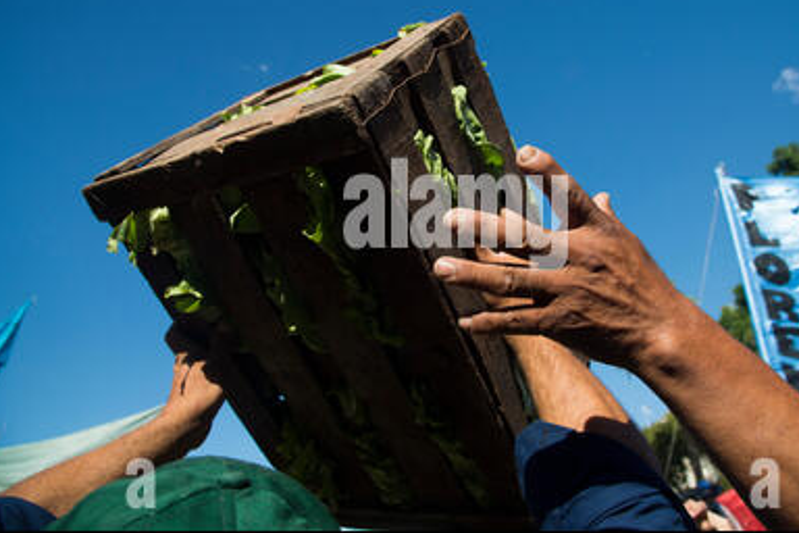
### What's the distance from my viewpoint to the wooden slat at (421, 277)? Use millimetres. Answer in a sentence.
The z-distance from the camera to the wooden slat at (421, 277) is 529 mm.

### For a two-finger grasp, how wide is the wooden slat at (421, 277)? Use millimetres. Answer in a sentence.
The wooden slat at (421, 277) measures 61 mm across.

